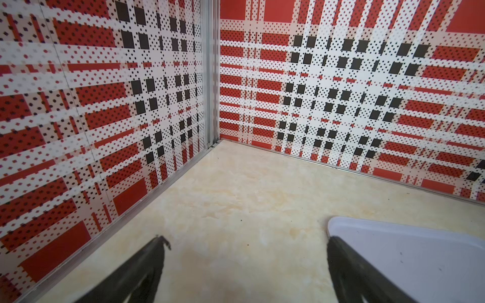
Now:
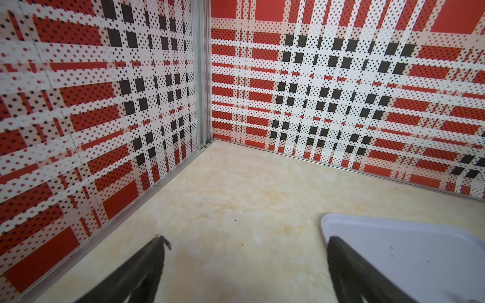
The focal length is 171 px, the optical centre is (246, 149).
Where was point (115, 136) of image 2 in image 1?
[126, 134]
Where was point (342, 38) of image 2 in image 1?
[352, 38]
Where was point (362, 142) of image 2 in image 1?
[372, 144]
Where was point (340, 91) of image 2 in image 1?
[349, 92]
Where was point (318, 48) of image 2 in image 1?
[327, 49]
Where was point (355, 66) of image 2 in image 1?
[365, 67]
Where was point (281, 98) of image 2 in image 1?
[289, 99]
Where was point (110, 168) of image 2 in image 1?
[120, 166]
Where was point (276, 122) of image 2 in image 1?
[284, 123]
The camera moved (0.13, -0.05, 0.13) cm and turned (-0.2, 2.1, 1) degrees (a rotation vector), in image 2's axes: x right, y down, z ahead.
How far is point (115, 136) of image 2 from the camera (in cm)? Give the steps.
Same point in image 1: (126, 134)
Lens distortion: small
Corrected for the turn = (126, 134) rotated by (0.2, -2.1, -1) degrees = (116, 135)
Parallax in x = 116 − 115 = 1 px, too small to triangulate
Depth ≈ 29.3 cm
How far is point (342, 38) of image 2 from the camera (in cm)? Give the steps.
Same point in image 1: (352, 38)
Lens distortion: small, but non-square pixels can throw off triangulation
Depth ≈ 38.2 cm
